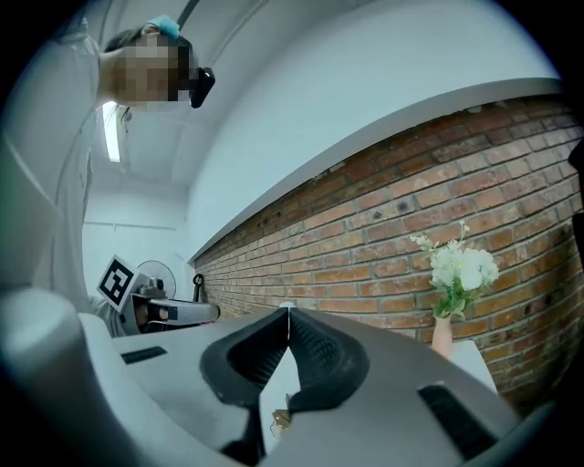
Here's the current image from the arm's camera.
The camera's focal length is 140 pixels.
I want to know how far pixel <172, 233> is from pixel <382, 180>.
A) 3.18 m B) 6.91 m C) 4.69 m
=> A
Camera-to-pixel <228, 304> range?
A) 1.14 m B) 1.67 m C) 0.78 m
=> A
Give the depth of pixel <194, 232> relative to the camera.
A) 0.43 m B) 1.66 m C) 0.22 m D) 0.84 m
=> B
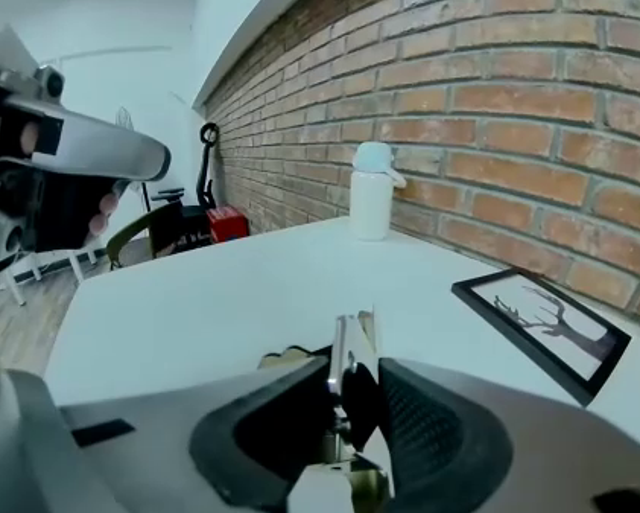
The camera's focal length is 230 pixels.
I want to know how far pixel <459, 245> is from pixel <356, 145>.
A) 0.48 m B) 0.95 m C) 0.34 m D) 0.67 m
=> C
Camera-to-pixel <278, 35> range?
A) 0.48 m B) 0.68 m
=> B
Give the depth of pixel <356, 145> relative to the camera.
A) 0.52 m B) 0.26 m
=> A
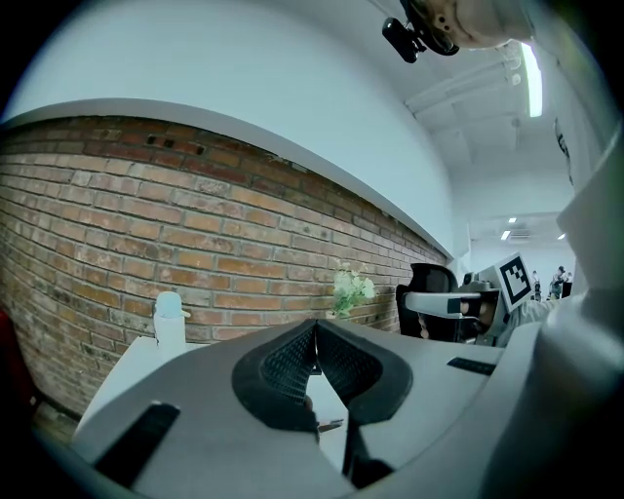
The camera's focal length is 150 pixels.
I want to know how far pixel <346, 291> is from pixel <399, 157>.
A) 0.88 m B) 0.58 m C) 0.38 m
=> A
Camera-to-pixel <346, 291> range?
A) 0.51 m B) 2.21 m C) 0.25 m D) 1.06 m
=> A
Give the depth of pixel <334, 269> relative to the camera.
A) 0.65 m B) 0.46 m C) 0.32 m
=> A
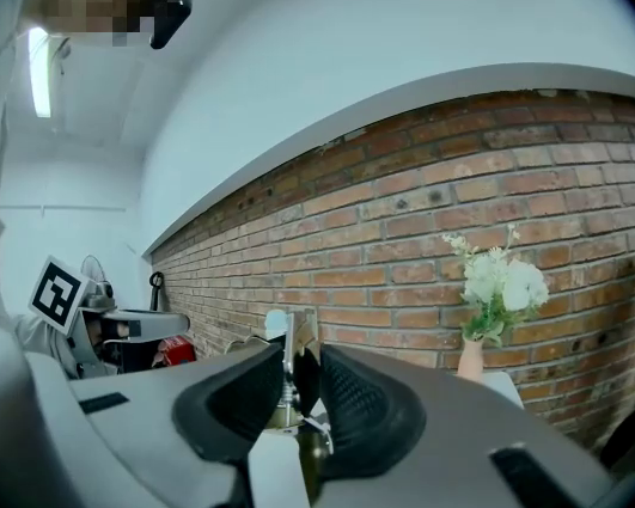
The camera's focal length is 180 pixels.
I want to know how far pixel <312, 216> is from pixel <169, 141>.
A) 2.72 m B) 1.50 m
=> B
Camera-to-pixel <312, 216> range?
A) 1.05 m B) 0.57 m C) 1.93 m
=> B
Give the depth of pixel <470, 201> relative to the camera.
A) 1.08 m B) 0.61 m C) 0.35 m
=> C
